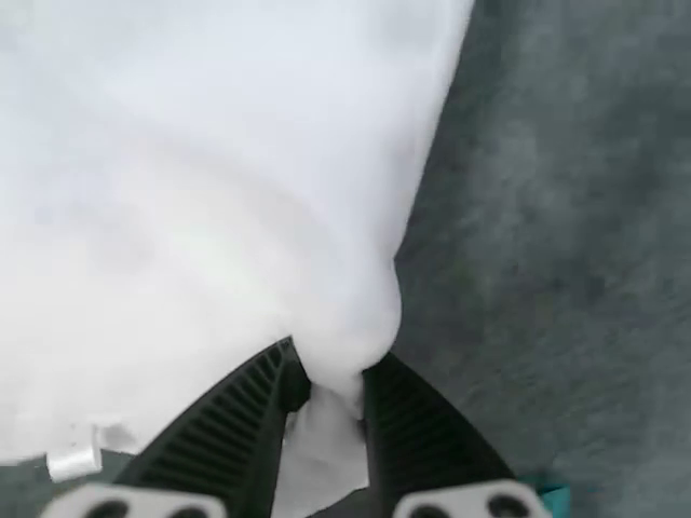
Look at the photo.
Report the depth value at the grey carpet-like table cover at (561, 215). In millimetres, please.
About 162 mm from the camera.
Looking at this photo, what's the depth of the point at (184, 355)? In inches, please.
It's roughly 5.5 in from the lens.
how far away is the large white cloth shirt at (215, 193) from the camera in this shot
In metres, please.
0.130 m.
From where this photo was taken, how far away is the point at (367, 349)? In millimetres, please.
Its depth is about 115 mm.
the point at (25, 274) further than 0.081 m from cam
yes
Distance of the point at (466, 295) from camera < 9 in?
yes
